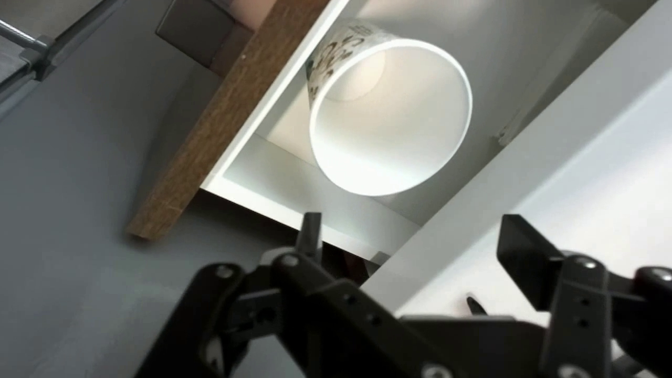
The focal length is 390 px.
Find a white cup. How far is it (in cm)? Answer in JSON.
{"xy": [390, 90], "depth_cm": 29.9}
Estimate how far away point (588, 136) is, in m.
0.20
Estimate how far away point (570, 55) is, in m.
0.33
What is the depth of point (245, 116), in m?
0.19
